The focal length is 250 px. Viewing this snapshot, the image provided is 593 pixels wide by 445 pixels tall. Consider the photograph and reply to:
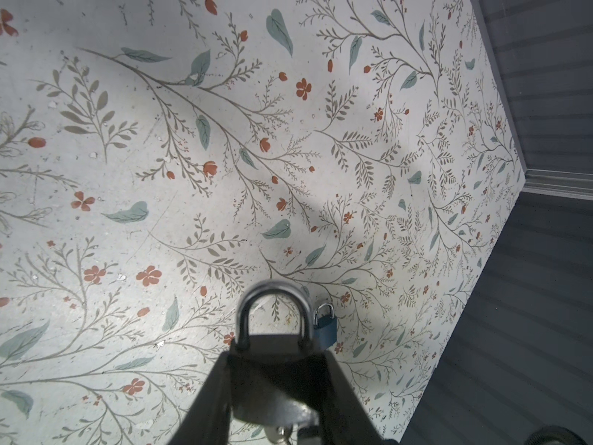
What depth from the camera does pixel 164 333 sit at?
0.21 metres

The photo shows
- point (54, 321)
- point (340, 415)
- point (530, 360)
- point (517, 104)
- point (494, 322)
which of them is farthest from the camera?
point (494, 322)

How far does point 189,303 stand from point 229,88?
0.17 meters

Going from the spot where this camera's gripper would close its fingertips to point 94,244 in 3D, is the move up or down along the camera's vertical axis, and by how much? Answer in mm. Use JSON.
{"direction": "up", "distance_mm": 36}

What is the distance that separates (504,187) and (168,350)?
2.156 feet

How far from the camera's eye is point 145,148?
0.546ft

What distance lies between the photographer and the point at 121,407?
0.20 meters

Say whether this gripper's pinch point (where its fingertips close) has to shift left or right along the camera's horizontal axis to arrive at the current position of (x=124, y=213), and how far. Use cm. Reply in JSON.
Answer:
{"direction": "left", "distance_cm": 11.4}

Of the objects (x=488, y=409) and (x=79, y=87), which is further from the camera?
(x=488, y=409)

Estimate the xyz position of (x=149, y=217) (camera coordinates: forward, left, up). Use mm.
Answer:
(178, 111, 3)

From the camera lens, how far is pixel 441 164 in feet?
1.30

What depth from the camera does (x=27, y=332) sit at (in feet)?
0.49

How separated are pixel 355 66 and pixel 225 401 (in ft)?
0.92

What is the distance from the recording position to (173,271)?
198 mm

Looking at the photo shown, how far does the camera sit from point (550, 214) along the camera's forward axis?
2.037ft

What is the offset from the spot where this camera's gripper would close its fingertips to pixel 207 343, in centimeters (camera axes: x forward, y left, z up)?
(14.0, 7.7, -5.9)

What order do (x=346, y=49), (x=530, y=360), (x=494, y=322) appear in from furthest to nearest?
1. (x=494, y=322)
2. (x=530, y=360)
3. (x=346, y=49)

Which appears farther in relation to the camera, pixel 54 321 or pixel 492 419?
pixel 492 419

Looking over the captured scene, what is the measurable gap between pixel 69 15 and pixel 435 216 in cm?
46.6

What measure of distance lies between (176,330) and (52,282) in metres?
0.10

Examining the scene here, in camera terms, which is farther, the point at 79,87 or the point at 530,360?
the point at 530,360

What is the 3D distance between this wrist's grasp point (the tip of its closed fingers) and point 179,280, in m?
0.14

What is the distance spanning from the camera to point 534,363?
1.792 ft

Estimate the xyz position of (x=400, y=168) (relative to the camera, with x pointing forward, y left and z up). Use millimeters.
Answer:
(341, -133, 66)

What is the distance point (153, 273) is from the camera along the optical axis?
18.9 cm

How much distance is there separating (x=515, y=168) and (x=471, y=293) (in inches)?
11.17

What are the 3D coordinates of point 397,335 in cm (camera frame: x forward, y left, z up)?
(45.6, -17.4, -18.5)
